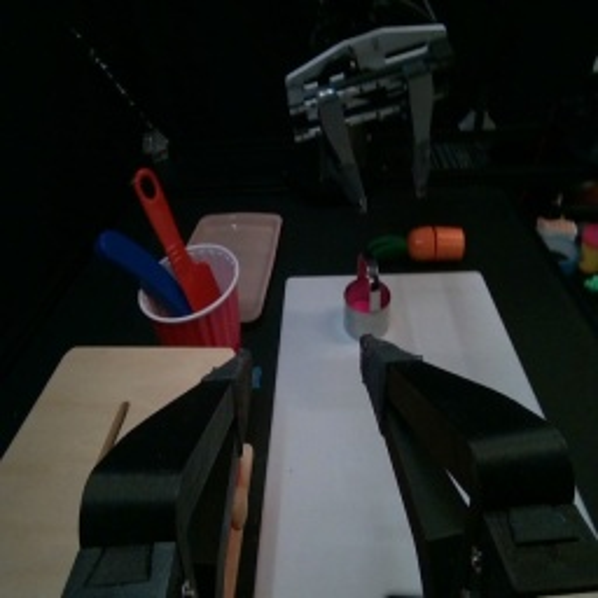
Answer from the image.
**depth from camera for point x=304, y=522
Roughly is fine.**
31 centimeters

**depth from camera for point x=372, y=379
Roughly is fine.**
13 centimeters

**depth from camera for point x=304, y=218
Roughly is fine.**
63 centimeters

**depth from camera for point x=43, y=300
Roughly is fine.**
51 centimeters

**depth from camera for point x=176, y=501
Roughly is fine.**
7 centimeters

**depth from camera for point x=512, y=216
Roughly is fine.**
59 centimeters

